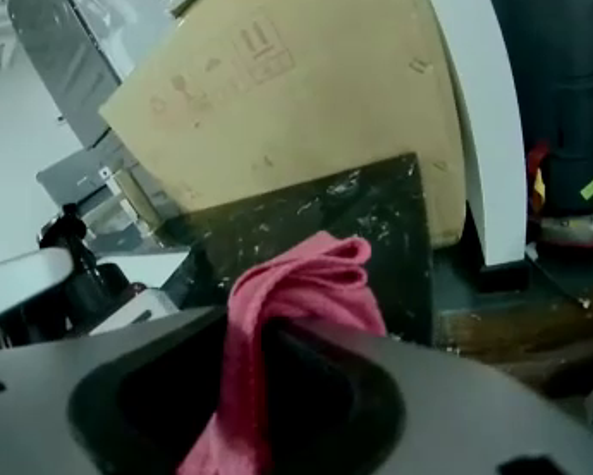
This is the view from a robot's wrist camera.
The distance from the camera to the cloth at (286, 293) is 0.11 m.
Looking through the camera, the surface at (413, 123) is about 0.26 m away.
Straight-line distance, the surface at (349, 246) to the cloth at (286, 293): 0.04 m.
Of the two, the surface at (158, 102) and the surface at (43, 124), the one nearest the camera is the surface at (158, 102).
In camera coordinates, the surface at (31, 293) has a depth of 0.10 m.
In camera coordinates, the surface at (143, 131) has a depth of 0.36 m.
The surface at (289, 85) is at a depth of 0.25 m.
